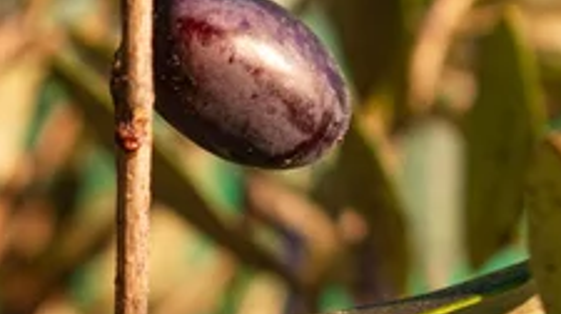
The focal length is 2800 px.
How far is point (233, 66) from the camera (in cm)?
23.0
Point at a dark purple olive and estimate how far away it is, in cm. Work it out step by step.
Pixel: (245, 78)
Opposite edges: (158, 8), (335, 145)
Size in the image = sqrt((335 - 158)^2 + (145 - 8)^2) = 224 px
True size: about 1.9 cm
Depth = focal length * true size / size in the image = 2800 * 1.9 / 224 = 23.8 cm
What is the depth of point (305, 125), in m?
0.239
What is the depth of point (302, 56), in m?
0.239
